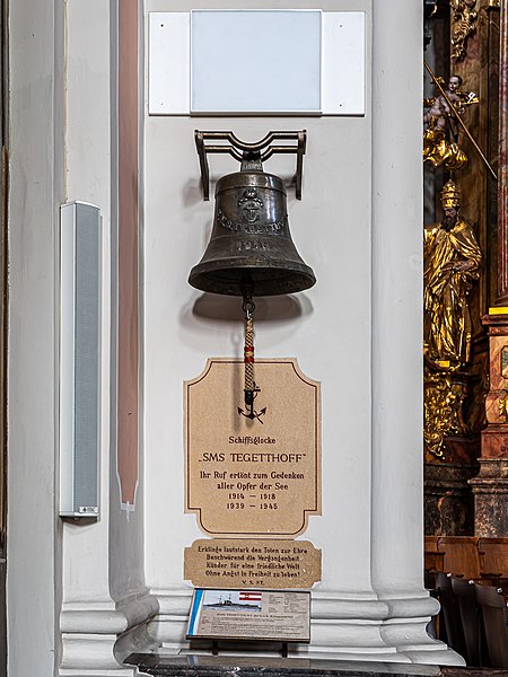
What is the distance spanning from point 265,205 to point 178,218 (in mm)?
493

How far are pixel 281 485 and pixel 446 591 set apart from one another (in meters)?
2.94

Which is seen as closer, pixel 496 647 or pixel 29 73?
pixel 29 73

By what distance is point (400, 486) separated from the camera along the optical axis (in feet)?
16.3

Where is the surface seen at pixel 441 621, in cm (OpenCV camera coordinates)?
(122, 183, 841)

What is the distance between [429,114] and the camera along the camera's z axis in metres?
10.4

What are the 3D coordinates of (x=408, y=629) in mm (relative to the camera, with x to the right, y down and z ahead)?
(576, 1087, 4859)

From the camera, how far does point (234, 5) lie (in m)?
5.17

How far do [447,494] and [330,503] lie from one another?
18.0 ft

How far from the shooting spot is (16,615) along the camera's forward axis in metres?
4.23

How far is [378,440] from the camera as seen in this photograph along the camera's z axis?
16.3 ft

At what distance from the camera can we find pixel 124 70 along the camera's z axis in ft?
15.8

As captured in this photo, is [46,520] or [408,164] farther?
[408,164]

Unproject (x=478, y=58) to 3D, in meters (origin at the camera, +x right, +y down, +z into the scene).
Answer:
(1.88, -2.35, 10.91)

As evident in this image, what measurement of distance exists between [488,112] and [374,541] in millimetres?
6649

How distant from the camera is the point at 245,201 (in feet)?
15.5

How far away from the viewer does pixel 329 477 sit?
4957mm

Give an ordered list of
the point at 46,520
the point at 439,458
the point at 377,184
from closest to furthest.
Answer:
the point at 46,520
the point at 377,184
the point at 439,458

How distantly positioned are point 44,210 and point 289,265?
883 mm

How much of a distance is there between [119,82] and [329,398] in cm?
142

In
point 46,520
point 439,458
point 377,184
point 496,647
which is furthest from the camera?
point 439,458

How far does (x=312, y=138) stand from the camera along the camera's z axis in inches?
200

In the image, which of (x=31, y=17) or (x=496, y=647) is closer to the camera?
(x=31, y=17)
